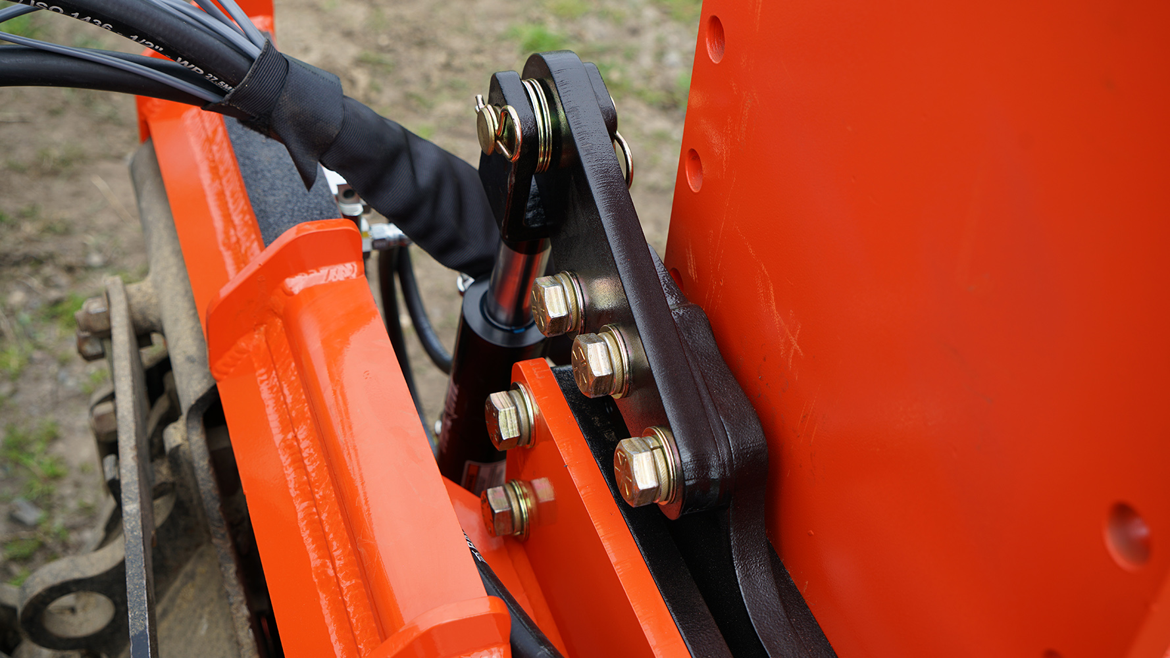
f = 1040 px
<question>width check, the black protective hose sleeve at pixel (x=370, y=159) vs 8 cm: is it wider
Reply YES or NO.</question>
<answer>NO</answer>
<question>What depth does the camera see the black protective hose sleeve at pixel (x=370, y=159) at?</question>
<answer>85.3 cm or so.</answer>
